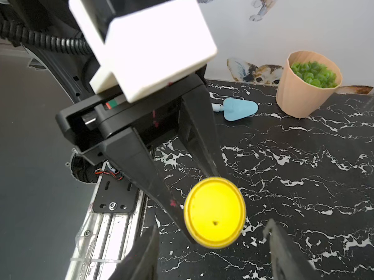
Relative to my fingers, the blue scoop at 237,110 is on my right.
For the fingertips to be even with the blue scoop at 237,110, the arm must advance 424mm.
